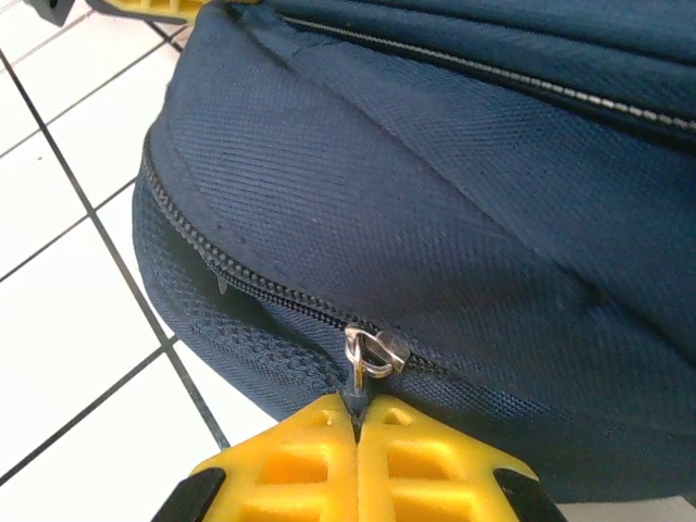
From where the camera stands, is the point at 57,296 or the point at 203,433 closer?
The point at 203,433
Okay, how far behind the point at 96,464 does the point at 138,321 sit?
Approximately 2.6 cm
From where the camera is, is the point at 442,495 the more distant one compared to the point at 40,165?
No
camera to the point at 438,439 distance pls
Approximately 7.1 cm
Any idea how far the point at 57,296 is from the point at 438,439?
Approximately 20.5 cm
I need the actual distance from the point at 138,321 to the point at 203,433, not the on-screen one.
Approximately 6.1 cm
